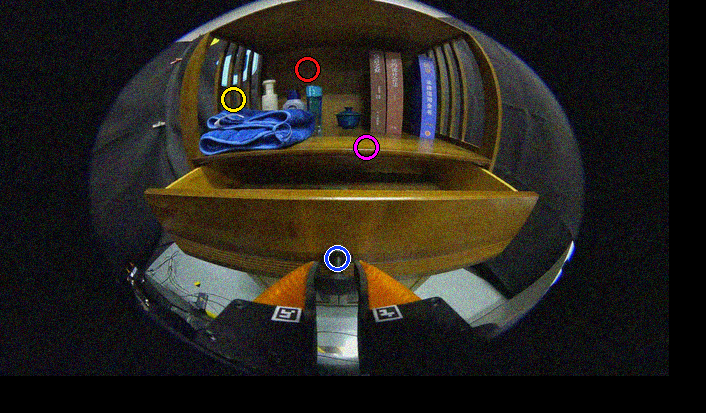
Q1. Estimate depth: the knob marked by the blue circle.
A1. approx. 0.133 m

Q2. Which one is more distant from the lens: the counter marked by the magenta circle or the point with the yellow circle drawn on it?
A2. the point with the yellow circle drawn on it

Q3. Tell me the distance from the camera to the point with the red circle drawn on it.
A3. approx. 0.394 m

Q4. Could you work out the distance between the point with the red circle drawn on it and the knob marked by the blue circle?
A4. approx. 0.589 m

